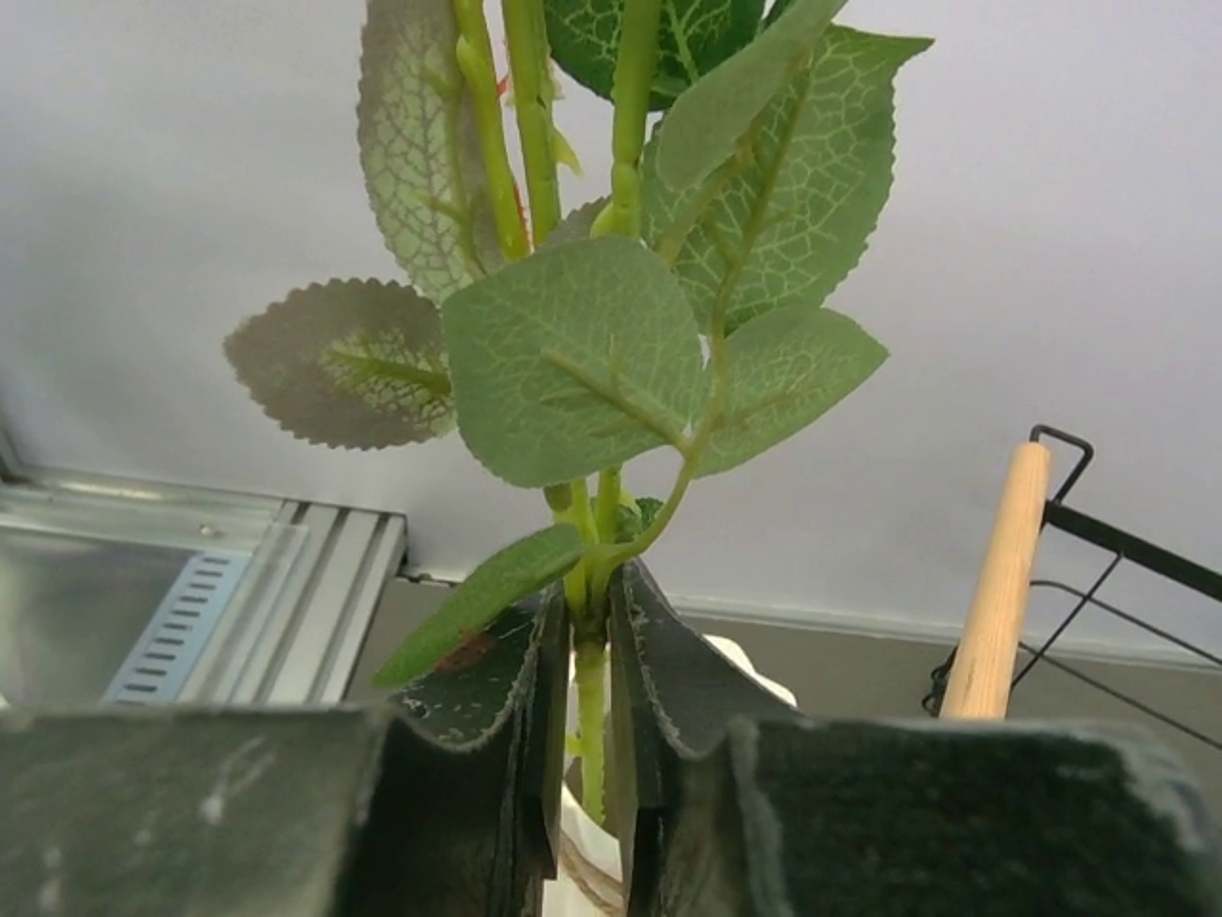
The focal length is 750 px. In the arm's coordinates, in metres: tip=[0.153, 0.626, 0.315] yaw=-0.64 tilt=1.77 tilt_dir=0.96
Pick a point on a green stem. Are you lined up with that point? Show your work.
Green stem: pixel (472, 52)
Where the gripper would land if it went straight down: (592, 566)
Gap right in the picture ≈ -0.028 m
Gap up in the picture ≈ -0.001 m
Picture right, in the arm's axes = (cos(yaw), sin(yaw)) = (cos(-0.64), sin(-0.64)) = (0.802, -0.597)
Picture up, in the arm's axes = (-sin(yaw), cos(yaw)) = (0.597, 0.802)
Move = gap right × picture right + gap up × picture up = -0.028 × (0.802, -0.597) + (-0.001) × (0.597, 0.802) = (-0.023, 0.016) m
Target = tip + move = (0.153, 0.626) + (-0.023, 0.016) = (0.130, 0.642) m
Length of the move = √((-0.023)² + 0.016²) = 0.028 m
Lined up (within 0.02 m)? 0.028 ≥ 0.02, so no
